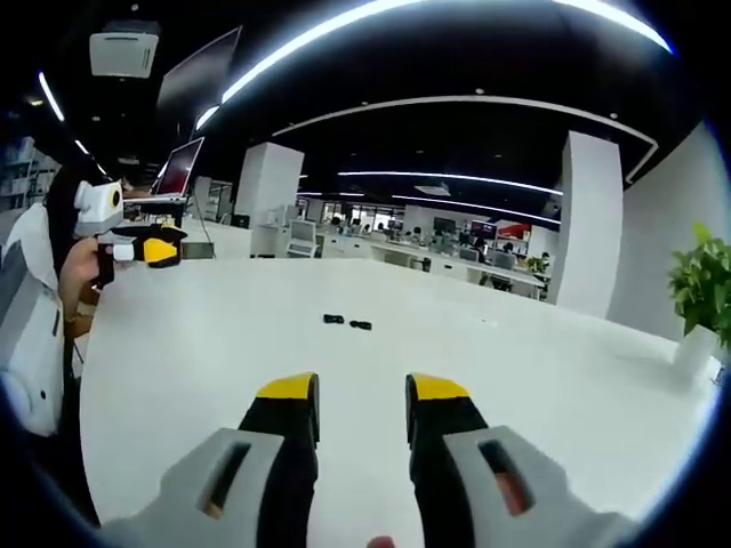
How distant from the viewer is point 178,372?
163 mm

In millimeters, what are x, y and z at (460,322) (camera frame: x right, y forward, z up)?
(216, 505, -114)

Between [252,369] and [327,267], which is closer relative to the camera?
[252,369]

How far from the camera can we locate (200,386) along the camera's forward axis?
0.523 feet

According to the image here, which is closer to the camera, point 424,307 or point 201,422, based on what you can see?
point 201,422

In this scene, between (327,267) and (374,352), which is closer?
(374,352)

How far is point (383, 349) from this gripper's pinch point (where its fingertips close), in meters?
0.202

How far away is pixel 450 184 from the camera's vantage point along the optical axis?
4752mm

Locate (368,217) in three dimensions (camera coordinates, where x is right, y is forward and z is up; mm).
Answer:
(73, 4996, 1158)

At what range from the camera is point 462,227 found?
4.875 m

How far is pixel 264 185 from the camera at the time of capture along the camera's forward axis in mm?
4521

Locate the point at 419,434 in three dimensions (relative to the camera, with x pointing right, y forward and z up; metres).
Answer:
(0.020, 0.072, -0.060)

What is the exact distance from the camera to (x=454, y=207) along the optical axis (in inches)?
194.26

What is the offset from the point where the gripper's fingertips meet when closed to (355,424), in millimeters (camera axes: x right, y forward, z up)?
(-19, 42, -70)

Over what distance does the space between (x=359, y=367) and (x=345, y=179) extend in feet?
17.976

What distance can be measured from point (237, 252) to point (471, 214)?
4.609 m

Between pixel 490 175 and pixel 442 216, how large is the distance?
1.437 meters

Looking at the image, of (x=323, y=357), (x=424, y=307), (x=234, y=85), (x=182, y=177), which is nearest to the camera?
(x=323, y=357)

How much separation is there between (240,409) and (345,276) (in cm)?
63.8

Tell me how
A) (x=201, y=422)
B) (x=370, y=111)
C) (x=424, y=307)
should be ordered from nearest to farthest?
1. (x=201, y=422)
2. (x=424, y=307)
3. (x=370, y=111)

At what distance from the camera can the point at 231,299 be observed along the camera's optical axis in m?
0.386

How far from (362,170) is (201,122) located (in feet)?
12.023

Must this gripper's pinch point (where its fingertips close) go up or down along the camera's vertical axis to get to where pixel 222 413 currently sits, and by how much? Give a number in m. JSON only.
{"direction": "down", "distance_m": 0.056}

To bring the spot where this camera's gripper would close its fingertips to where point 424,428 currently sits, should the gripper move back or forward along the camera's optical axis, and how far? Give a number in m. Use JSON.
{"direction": "back", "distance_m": 0.054}

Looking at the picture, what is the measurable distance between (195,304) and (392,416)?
1.121 ft

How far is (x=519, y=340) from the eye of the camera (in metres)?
0.421

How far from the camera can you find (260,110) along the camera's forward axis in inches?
125.29
